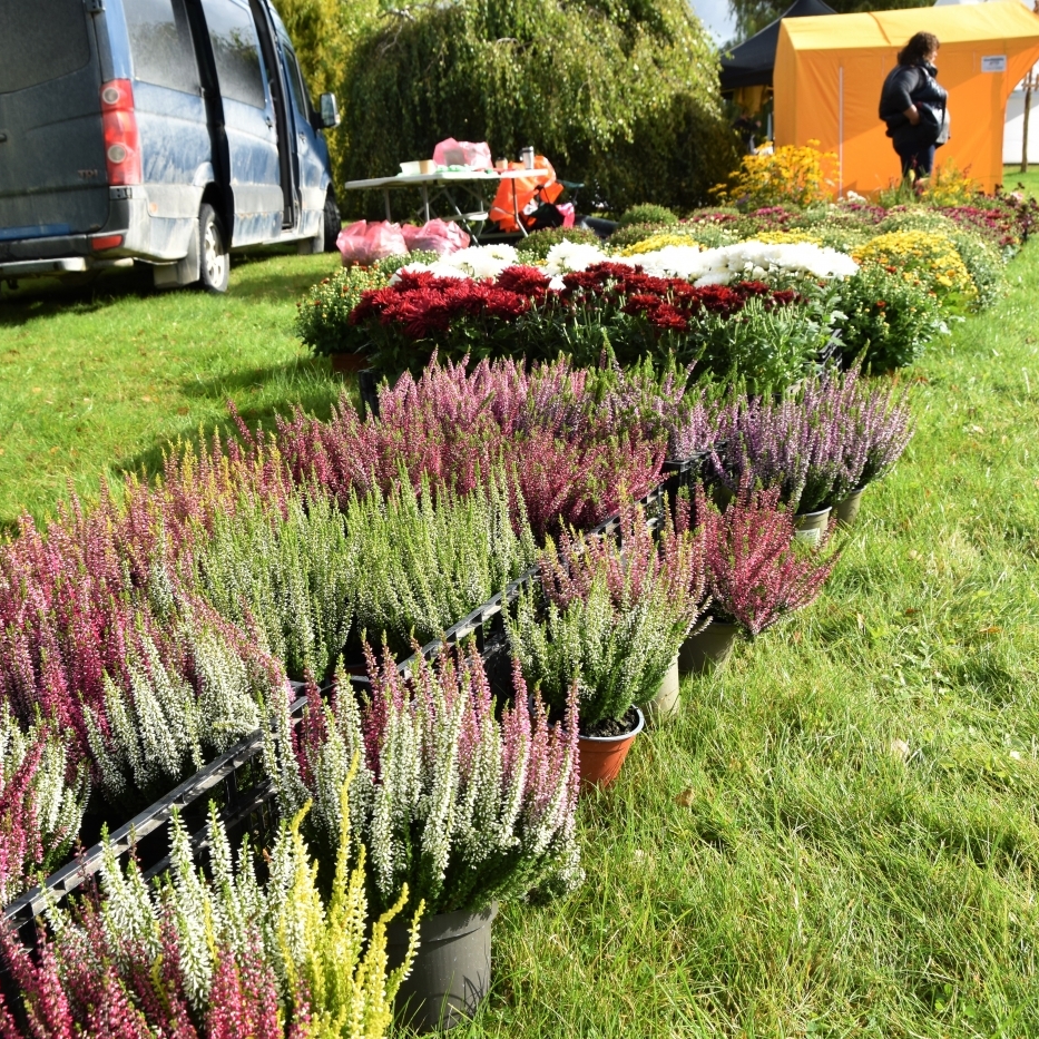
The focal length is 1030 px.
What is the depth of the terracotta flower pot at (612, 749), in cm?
243.9
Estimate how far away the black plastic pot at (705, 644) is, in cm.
308.4
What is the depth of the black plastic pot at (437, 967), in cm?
186.4
